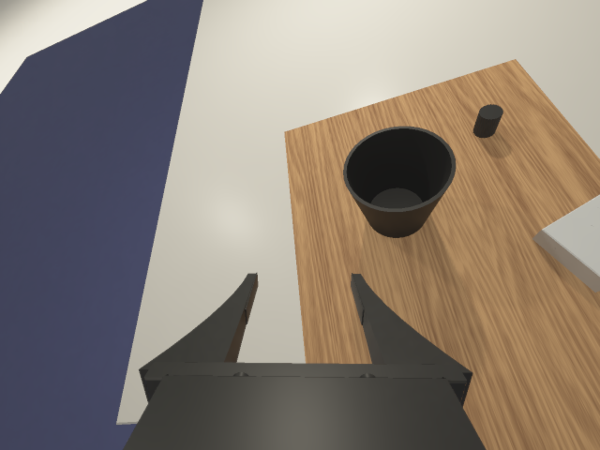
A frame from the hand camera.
Q1. what is distance of the cup at pixel column 398, row 177 to the camera
[cm] Return JSON.
A1. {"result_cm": 29.4}

Q2. what is distance of the cap at pixel column 487, row 120 to the camera
[cm] Return JSON.
A2. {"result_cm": 28.7}

Q3. what is distance of the spot at column 481, row 312 to the camera
[cm] Return JSON.
A3. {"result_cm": 23.4}

Q4. what is distance of the spot at column 494, row 72 to the camera
[cm] Return JSON.
A4. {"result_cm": 34.4}

Q5. what is distance of the spot at column 462, row 36 to the camera
[cm] Return JSON.
A5. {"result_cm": 39.0}

Q6. what is distance of the spot at column 460, row 198 to the camera
[cm] Return JSON.
A6. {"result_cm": 28.5}

Q7. what is distance of the spot at column 432, row 172 to the camera
[cm] Return JSON.
A7. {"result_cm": 25.6}

Q8. Which is further into the scene, the spot at column 249, row 7 or the spot at column 43, row 252? Return JSON.
A8. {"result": "spot at column 43, row 252"}

